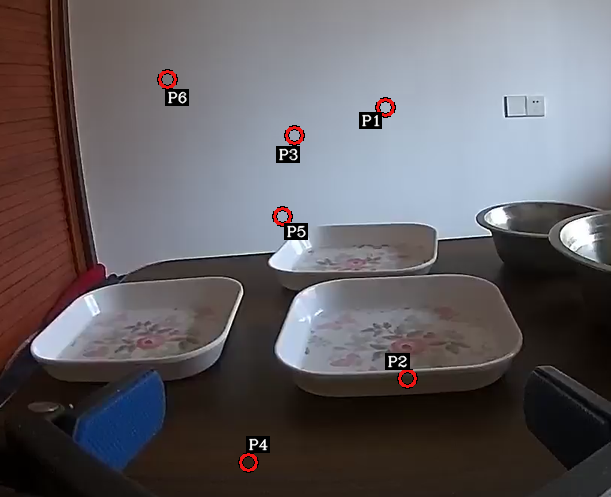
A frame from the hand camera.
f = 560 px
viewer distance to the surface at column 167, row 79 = 7 feet
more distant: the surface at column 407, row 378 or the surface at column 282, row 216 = the surface at column 282, row 216
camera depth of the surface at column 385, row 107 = 7 feet
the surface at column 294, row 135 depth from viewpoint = 7 feet
